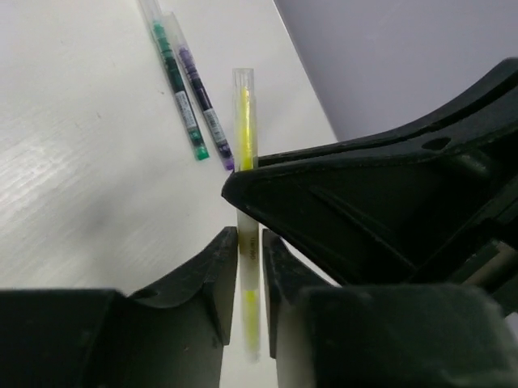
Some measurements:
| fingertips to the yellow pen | 0.04 meters. |
